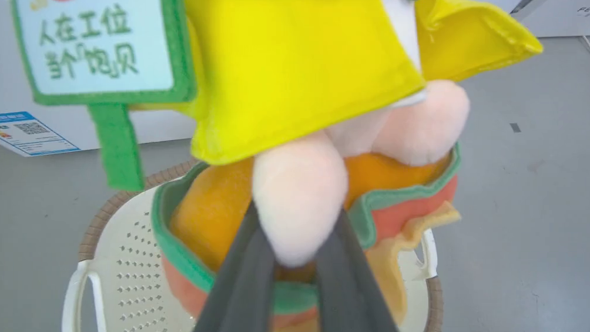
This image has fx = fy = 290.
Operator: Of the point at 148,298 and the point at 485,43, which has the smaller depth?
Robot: point at 485,43
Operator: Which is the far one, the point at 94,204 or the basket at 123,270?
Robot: point at 94,204
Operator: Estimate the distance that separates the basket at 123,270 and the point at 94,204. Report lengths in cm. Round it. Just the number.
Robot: 17
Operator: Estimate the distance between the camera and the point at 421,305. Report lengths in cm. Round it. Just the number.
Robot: 27
